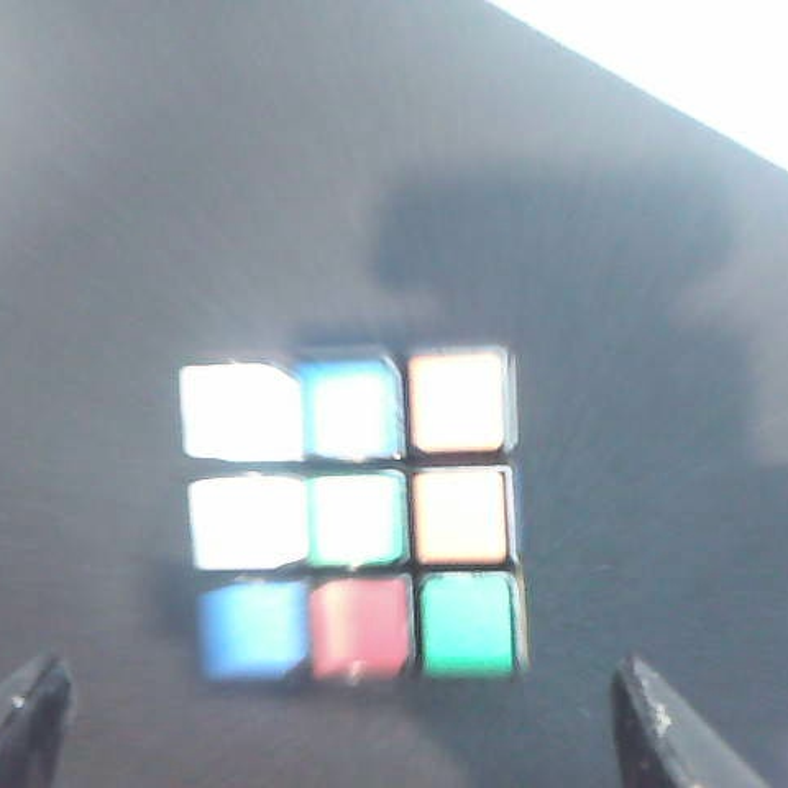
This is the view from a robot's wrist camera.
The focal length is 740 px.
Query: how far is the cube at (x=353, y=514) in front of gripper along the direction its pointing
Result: 4.4 centimetres
